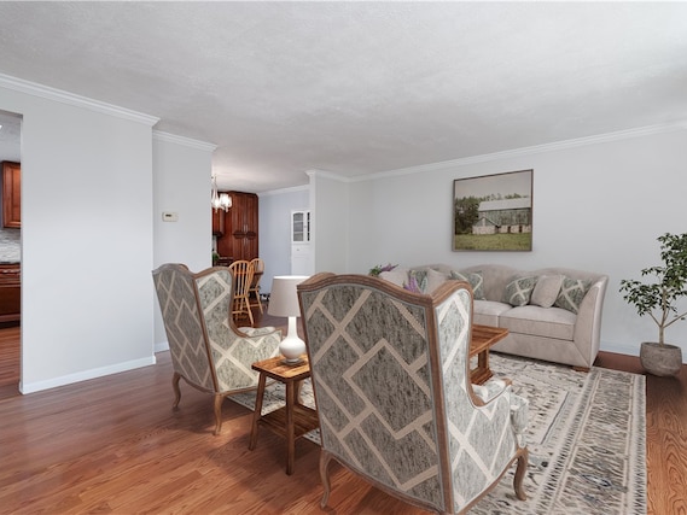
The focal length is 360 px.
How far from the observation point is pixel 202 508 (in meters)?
1.60

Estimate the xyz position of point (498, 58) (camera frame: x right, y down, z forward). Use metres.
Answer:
(1.03, -1.33, 2.42)

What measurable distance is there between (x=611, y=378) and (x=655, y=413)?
71 cm

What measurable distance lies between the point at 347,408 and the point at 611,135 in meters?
4.40

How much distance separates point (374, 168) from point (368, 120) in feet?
7.19

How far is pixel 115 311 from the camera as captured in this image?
335cm

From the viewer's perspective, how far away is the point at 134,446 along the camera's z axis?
2.10 m

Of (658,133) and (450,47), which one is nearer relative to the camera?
(450,47)

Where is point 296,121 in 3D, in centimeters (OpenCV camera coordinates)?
(-47, -137, 362)

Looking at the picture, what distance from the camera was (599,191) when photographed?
4.13 meters

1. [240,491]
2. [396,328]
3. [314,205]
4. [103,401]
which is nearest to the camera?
[396,328]

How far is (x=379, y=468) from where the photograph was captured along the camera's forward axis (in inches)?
52.4

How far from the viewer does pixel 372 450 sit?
1.34 metres

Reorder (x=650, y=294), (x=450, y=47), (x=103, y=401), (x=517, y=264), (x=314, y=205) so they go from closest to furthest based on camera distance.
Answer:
(x=450, y=47) < (x=103, y=401) < (x=650, y=294) < (x=517, y=264) < (x=314, y=205)

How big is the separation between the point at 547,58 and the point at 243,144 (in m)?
3.27

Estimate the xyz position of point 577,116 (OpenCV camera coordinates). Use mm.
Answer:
(2256, -1362, 3496)

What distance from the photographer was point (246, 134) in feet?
13.2

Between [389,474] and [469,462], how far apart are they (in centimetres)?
29

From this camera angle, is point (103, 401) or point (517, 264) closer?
point (103, 401)

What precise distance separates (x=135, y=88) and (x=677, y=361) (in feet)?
16.9

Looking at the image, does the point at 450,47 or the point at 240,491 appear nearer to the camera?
the point at 240,491

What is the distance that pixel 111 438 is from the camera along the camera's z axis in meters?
2.19

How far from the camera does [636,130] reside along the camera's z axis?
3.87 metres
